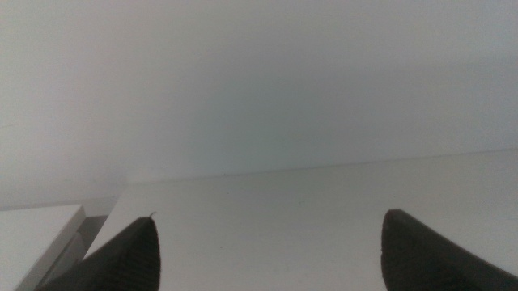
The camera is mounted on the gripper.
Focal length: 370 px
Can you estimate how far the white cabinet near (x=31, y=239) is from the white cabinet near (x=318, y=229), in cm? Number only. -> 39.9
